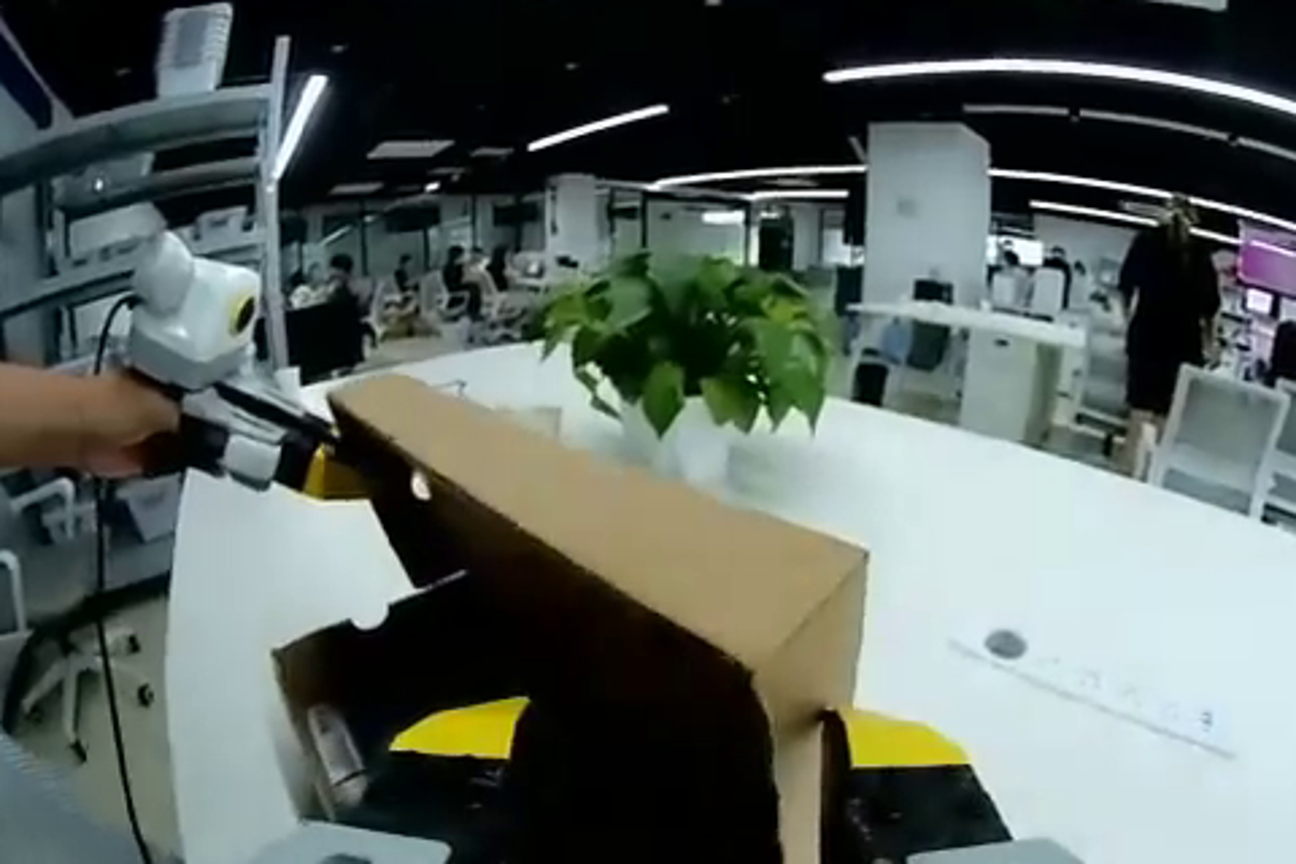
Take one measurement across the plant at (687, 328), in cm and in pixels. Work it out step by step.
Real size ≈ 17.9 cm
Endpoints: (682, 410), (692, 256)
Size in the image = √((692 - 682)² + (410 - 256)²) = 154 px
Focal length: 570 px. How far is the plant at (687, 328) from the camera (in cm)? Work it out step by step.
Distance from the camera = focal length × real size / size in the image = 570 × 17.9 / 154 = 66.3 cm
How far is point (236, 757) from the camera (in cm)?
27.2
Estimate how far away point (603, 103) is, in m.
4.677
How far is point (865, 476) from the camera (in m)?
0.778
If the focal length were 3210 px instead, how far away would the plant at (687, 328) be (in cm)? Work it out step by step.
Distance from the camera = focal length × real size / size in the image = 3210 × 17.9 / 154 = 373.1 cm
